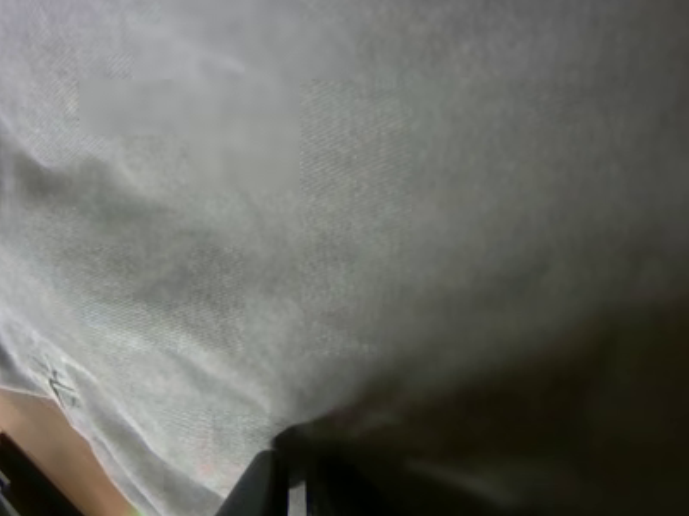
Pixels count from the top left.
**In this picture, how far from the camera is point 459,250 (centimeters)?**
6.3 cm

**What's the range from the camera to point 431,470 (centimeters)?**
7.9 cm

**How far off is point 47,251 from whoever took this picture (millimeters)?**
101 mm

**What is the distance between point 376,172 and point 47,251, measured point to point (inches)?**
2.8 in

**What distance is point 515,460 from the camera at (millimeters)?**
70 mm

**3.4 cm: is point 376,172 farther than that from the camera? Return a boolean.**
True

